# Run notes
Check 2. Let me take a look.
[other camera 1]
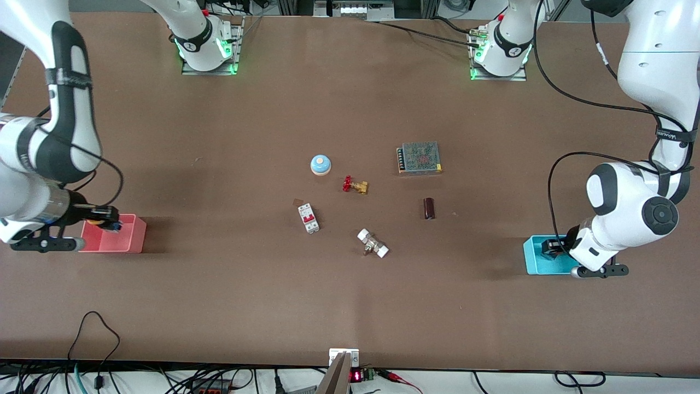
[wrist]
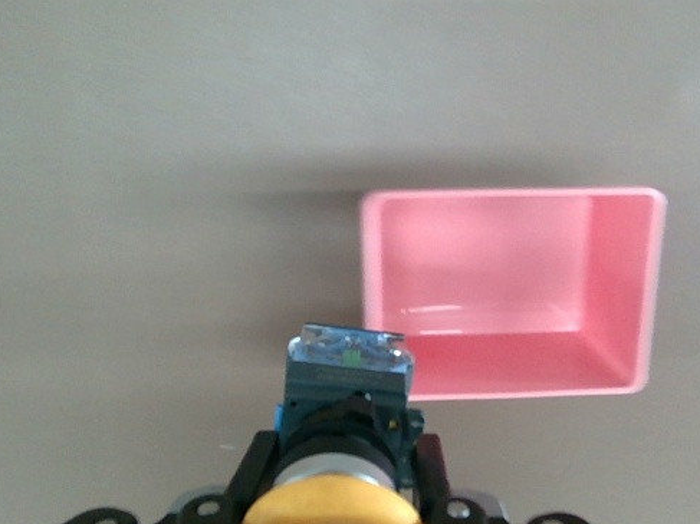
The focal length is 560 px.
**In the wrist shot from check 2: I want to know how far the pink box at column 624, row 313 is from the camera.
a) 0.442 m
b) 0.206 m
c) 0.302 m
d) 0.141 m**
c) 0.302 m

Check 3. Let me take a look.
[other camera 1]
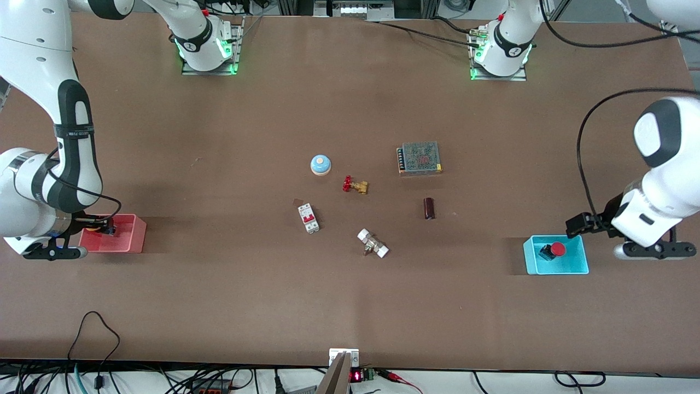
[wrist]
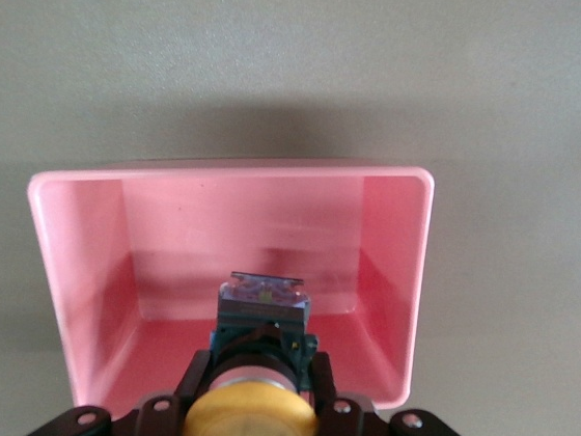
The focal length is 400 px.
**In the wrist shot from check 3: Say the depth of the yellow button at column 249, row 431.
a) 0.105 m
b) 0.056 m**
a) 0.105 m

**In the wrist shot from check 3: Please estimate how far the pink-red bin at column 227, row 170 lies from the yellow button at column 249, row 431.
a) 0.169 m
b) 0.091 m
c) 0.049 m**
b) 0.091 m

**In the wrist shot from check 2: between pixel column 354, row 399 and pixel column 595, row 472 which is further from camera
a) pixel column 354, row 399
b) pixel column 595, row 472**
b) pixel column 595, row 472

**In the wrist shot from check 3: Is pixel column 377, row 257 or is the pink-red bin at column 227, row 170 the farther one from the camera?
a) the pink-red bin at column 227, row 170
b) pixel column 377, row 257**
b) pixel column 377, row 257

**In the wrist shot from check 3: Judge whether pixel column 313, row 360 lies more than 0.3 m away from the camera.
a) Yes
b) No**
b) No

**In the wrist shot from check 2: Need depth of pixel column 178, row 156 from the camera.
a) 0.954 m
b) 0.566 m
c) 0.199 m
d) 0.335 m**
d) 0.335 m

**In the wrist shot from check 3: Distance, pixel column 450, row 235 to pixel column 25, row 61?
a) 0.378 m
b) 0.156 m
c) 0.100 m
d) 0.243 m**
d) 0.243 m

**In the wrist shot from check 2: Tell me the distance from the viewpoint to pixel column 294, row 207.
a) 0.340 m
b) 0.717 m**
a) 0.340 m

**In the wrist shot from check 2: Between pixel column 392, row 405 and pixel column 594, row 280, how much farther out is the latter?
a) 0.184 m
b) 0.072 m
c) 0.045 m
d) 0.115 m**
a) 0.184 m

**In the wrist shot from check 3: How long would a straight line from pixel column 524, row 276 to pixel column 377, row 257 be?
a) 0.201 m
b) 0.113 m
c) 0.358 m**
b) 0.113 m

